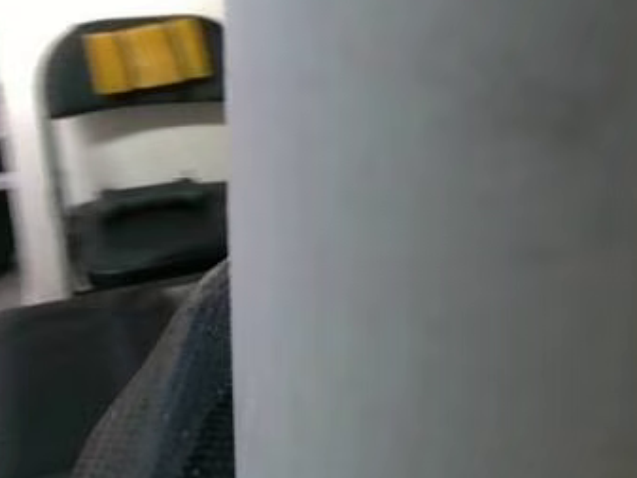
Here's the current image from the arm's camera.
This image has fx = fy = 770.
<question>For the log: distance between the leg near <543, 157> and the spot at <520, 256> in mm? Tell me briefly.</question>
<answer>About 8 millimeters, straight-line.</answer>
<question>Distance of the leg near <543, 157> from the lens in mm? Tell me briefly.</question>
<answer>Around 53 millimeters.</answer>
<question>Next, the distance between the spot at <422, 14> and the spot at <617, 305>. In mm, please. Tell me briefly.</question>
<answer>Roughly 26 millimeters in a straight line.</answer>
